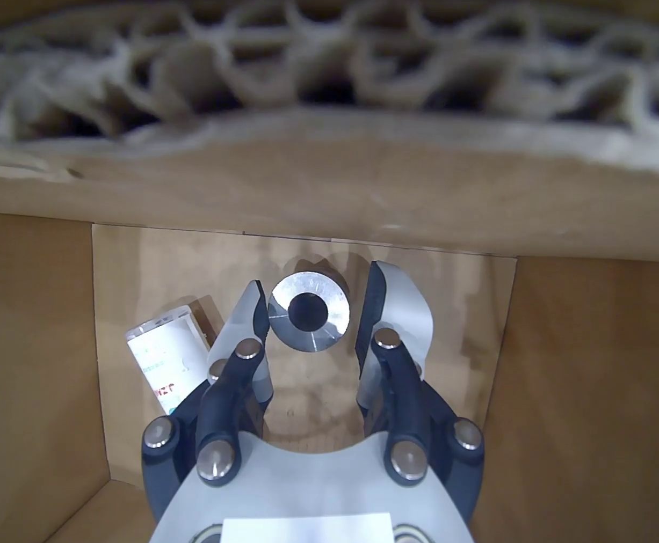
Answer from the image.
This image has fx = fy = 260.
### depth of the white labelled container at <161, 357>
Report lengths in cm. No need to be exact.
about 14 centimetres

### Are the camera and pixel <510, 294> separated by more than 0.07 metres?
yes

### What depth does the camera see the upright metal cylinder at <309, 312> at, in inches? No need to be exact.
about 4 inches

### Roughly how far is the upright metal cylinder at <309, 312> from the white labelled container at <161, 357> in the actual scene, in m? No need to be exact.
about 0.10 metres

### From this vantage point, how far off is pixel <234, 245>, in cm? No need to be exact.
about 18 centimetres

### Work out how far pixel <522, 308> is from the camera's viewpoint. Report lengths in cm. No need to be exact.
about 16 centimetres

